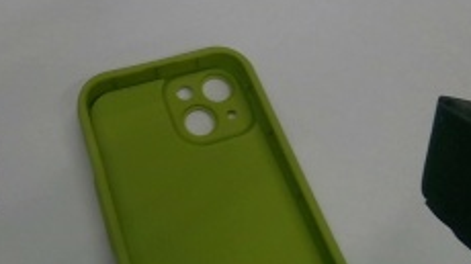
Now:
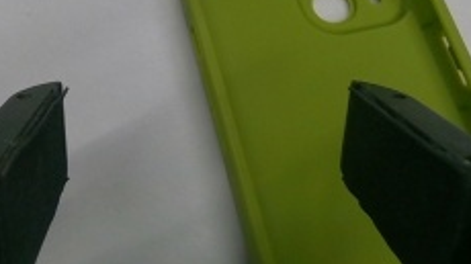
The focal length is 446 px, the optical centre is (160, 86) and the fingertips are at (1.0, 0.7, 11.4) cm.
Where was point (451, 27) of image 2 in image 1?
[282, 138]
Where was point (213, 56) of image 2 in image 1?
[102, 172]
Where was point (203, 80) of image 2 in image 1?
[95, 186]
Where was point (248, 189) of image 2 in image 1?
out of view
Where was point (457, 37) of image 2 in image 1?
[287, 146]
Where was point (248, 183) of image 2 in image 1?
out of view
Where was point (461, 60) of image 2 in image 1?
[290, 162]
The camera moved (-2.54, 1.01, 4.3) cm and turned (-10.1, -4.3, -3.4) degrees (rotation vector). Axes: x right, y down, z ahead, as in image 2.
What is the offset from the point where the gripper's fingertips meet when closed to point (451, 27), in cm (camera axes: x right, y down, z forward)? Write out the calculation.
Match in image 1: (282, 138)
Lens distortion: small
Without the rotation = (282, 138) rotated by (10.1, 4.3, 3.4) degrees = (317, 68)
Disparity in x = 317 - 451 = -134 px
Pixels from centre = 317 - 160 = 157 px
Depth = (focal length * move right - pixels from centre * move ahead) / disparity = (446 * (-2.54) - 157 * 4.3) / (-134) = (-1132.84 - 675.1) / (-134) = -1807.94 / (-134) = 13.5 cm
Right of the camera = (x - centre x) * depth / focal length = (451 - 160) * 13.5 / 446 = 8.8 cm
Down from the camera = (y - centre y) * depth / focal length = (27 - 86) * 13.5 / 446 = -1.8 cm
From the fingertips = (right, down, depth) - fingertips = (8.8, -1.8, 13.5) - (1.0, 0.7, 11.4) = (7.8, -2.5, 2.1) cm
Would closing now pinch that exact spot? no
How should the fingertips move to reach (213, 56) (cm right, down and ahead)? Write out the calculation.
Match in image 1: (102, 172)
Lens distortion: small
Without the rotation = (102, 172) rotated by (10.1, 4.3, 3.4) degrees = (134, 90)
Disparity in x = 134 - 213 = -79 px
Pixels from centre = 134 - 160 = -26 px
Depth = (focal length * move right - pixels from centre * move ahead) / disparity = (446 * (-2.54) - (-26) * 4.3) / (-79) = (-1132.84 - (-111.8)) / (-79) = -1021.04 / (-79) = 12.9 cm
Right of the camera = (x - centre x) * depth / focal length = (213 - 160) * 12.9 / 446 = 1.5 cm
Down from the camera = (y - centre y) * depth / focal length = (56 - 86) * 12.9 / 446 = -0.9 cm
From the fingertips = (right, down, depth) - fingertips = (1.5, -0.9, 12.9) - (1.0, 0.7, 11.4) = (0.5, -1.6, 1.5) cm
Would closing now pinch that exact spot? no
